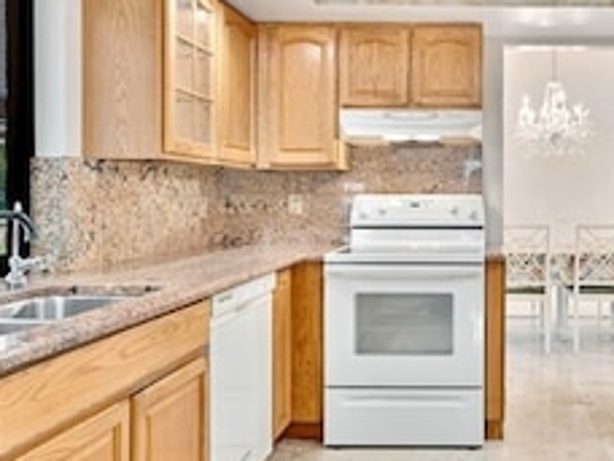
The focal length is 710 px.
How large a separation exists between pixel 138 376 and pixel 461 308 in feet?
5.25

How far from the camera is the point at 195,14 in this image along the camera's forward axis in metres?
3.28

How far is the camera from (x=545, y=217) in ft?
23.1

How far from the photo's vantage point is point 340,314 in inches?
132

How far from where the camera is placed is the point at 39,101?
2989mm

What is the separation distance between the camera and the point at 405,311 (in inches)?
130

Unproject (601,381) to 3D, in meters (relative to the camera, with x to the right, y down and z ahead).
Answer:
(1.83, 0.95, 4.15)

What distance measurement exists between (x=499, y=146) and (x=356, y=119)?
872 millimetres

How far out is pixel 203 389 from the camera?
8.34 ft

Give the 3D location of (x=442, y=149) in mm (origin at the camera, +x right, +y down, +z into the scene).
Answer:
(797, -465, 4015)

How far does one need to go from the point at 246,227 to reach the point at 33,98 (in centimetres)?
158

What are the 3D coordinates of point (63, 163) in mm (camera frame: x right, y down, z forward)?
(-835, -257, 2973)

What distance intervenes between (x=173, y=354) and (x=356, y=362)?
1.24 metres

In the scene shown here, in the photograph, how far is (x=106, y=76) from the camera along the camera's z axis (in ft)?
9.85

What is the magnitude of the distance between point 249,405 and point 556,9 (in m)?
2.28

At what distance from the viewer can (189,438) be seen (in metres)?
2.43

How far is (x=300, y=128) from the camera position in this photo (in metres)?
3.97
